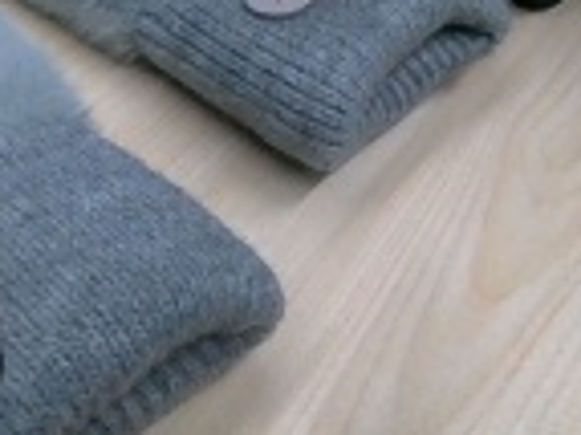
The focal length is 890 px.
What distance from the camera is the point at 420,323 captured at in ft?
0.632

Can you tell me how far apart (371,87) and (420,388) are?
69mm

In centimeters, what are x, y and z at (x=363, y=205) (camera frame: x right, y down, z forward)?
(1.7, -0.3, 21.2)

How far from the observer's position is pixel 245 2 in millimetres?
208

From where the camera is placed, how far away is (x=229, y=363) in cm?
17.2

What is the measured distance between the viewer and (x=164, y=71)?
0.758 ft

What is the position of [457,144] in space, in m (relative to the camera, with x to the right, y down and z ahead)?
(0.043, -0.019, 0.231)

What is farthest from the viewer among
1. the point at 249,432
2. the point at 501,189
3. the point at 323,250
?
the point at 501,189

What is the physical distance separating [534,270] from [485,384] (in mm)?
35

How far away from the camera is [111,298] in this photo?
14.7cm

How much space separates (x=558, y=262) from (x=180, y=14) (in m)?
0.107

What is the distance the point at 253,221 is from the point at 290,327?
2.9cm

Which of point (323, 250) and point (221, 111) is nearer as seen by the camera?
point (323, 250)

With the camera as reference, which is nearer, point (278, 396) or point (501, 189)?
point (278, 396)

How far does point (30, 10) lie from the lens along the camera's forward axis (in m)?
0.238

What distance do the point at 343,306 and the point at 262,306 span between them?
0.035m

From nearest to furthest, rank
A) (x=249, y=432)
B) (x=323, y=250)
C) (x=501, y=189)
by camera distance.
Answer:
(x=249, y=432)
(x=323, y=250)
(x=501, y=189)

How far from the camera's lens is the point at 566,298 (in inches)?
8.01

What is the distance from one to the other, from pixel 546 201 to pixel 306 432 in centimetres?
9.1

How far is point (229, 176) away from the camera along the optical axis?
211 mm

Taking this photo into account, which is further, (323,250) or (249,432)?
(323,250)

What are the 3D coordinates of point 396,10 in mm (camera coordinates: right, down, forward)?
(25, -49, 210)

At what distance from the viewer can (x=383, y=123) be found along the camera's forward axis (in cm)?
22.6
